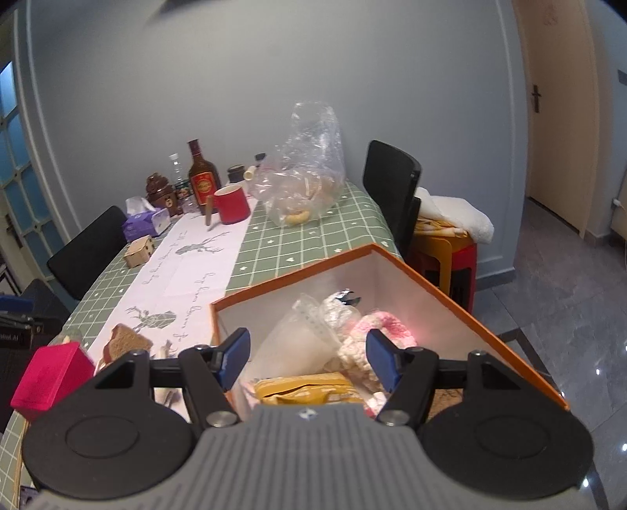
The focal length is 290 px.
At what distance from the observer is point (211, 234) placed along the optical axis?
792mm

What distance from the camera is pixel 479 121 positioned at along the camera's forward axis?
0.949 meters

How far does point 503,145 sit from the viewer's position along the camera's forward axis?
1003 mm

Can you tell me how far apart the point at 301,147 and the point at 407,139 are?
440mm

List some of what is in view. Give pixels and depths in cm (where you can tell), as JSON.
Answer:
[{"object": "white runner", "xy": [188, 271], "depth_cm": 63.9}, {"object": "pink box", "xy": [51, 373]}, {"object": "clear bag", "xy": [302, 345]}, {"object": "orange bin", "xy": [469, 319], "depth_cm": 22.9}, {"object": "yellow packet", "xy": [310, 388], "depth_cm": 26.5}]

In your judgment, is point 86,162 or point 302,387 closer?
point 302,387

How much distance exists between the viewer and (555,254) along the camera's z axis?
57.19 inches

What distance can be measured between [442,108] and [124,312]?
121.7 centimetres

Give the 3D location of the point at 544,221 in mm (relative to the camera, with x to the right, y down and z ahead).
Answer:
(1922, -356, 1804)

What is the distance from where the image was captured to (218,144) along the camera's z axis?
0.972 m

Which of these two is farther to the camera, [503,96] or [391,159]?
[503,96]

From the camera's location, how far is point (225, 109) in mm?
905

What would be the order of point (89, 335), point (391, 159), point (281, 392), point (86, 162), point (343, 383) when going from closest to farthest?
point (281, 392) < point (343, 383) < point (89, 335) < point (391, 159) < point (86, 162)

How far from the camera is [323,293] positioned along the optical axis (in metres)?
0.371

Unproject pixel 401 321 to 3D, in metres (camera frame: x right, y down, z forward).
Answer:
(0.120, 0.073, 0.362)

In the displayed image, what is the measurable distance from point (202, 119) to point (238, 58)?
0.842 feet

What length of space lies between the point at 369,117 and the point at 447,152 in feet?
1.174

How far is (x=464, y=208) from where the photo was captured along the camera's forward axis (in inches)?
35.53
